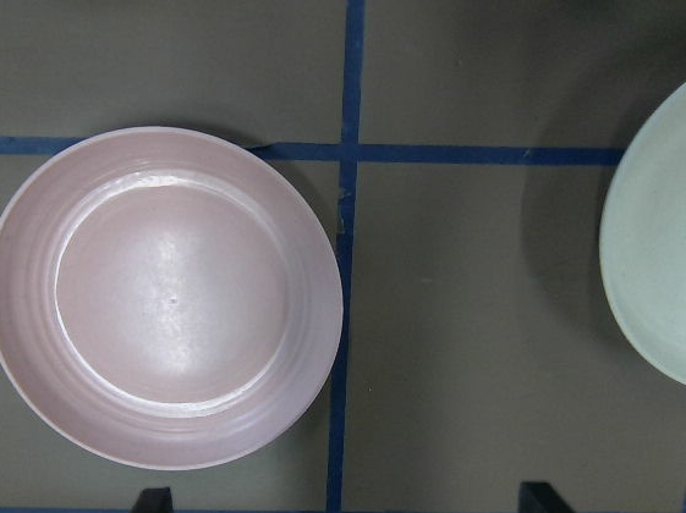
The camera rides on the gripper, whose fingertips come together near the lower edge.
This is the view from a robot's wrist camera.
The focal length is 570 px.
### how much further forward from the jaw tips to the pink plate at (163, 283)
approximately 0.188 meters

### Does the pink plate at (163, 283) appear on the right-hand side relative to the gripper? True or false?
false

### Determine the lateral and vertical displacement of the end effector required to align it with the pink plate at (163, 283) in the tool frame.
left 0.095 meters, then up 0.043 meters

